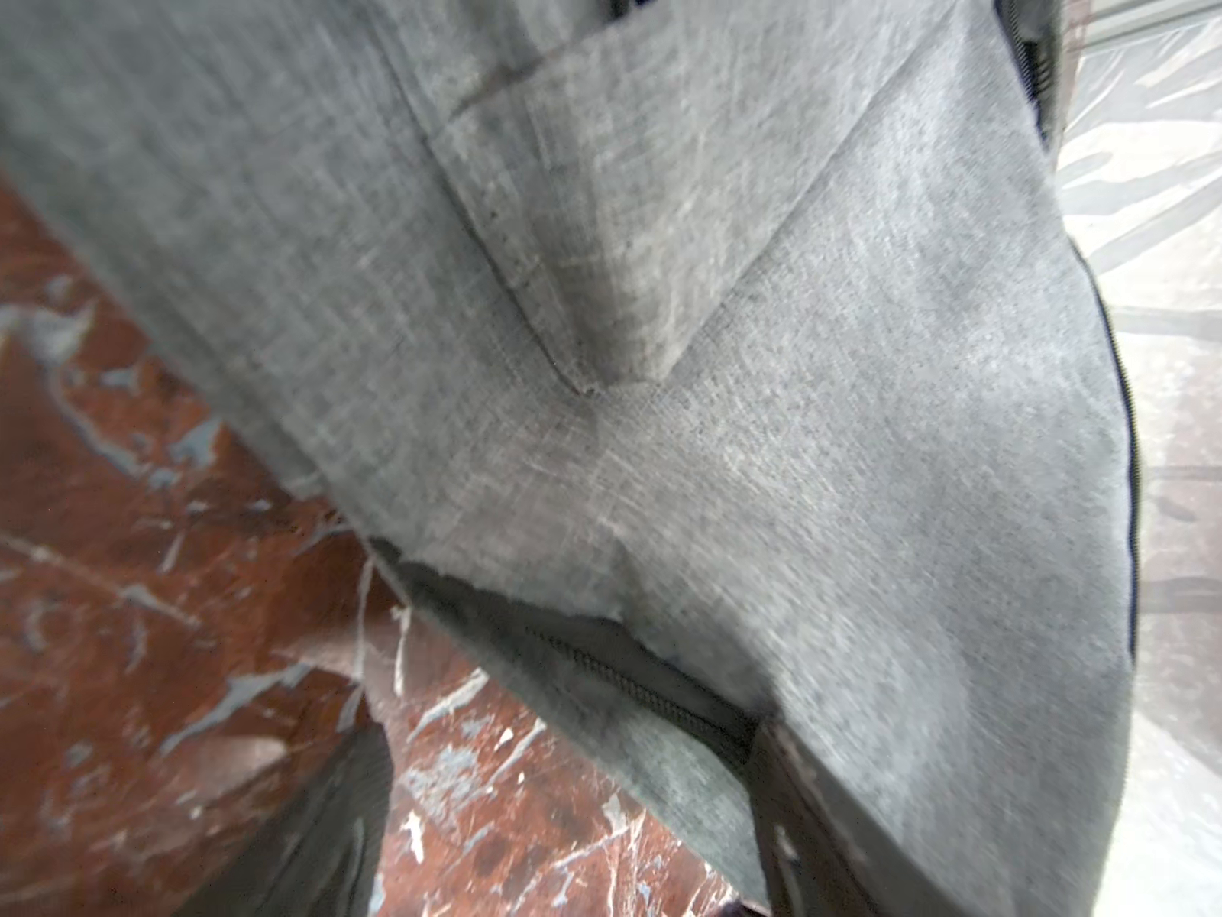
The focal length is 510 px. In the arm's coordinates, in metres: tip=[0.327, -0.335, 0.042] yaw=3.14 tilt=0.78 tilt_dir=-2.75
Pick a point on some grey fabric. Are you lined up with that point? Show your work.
Grey fabric: pixel (840, 513)
Where the gripper would land if lowered straight down: (490, 680)
Gap right in the image ≈ 0.069 m
Gap up in the image ≈ 0.031 m
Image right, in the arm's axes = (cos(yaw), sin(yaw)) = (cos(3.14), sin(3.14)) = (-1.000, 0.002)
Image up, in the arm's axes = (-sin(yaw), cos(yaw)) = (-0.002, -1.000)
Move = gap right · image right + gap up · image up = 0.069 · (-1.000, 0.002) + 0.031 · (-0.002, -1.000) = (-0.069, -0.031) m
New position = tip + move = (0.327, -0.335) + (-0.069, -0.031) = (0.258, -0.366) m
Distance to move = √((-0.069)² + (-0.031)²) = 0.076 m
Lined up (within 0.02 m)? 0.076 ≥ 0.02, so no
